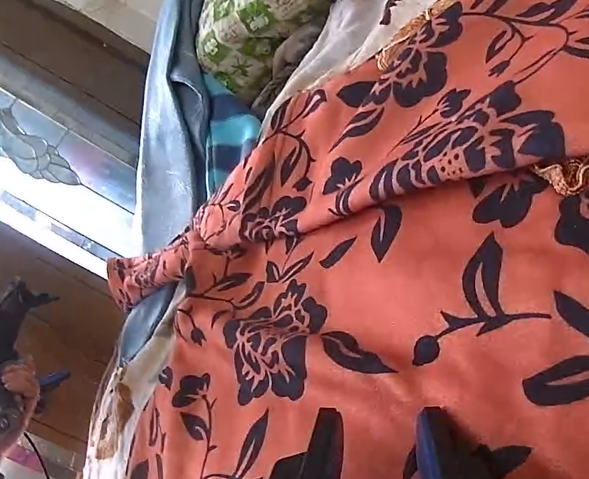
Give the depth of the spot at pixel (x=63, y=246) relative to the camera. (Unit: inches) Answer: 38.5
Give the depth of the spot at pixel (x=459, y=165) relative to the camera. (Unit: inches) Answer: 5.7
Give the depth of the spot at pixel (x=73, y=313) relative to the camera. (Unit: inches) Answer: 37.3
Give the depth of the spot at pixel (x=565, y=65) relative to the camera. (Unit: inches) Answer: 5.0
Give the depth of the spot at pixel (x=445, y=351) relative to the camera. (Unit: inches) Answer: 4.8
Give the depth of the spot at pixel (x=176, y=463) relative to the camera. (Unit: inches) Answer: 8.1
